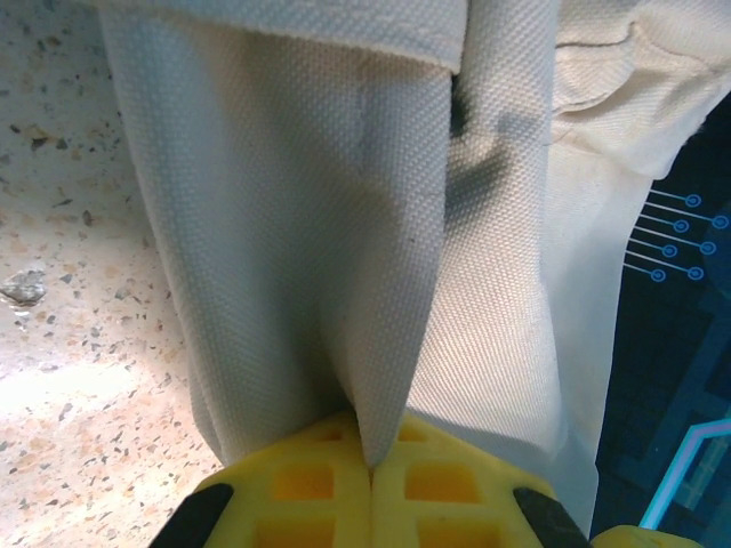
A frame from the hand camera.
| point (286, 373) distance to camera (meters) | 0.08 |
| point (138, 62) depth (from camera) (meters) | 0.06 |
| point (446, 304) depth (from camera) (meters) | 0.09 |
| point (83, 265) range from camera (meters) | 0.10 |
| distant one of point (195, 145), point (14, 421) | point (14, 421) |
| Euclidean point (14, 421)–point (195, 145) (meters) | 0.09 |
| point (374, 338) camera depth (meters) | 0.07 |
